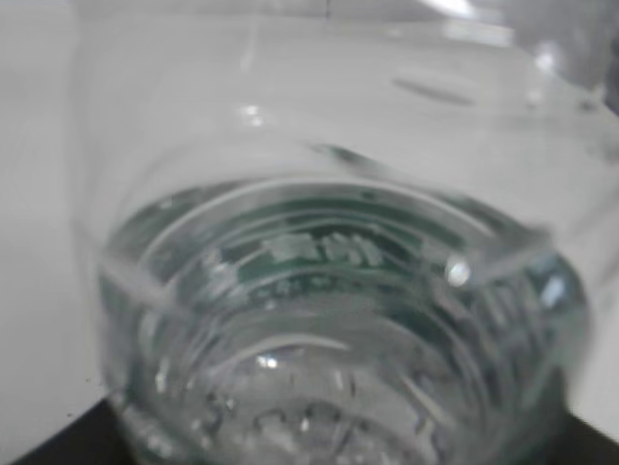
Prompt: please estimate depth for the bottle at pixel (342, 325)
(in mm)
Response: 192 millimeters

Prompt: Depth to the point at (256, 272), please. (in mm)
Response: 213 millimeters

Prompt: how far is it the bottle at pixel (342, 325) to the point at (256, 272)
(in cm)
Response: 4.3 centimeters

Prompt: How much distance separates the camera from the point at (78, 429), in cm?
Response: 8.1 centimeters

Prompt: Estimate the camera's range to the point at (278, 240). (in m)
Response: 0.234 meters

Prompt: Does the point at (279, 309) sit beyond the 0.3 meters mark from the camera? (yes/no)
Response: no

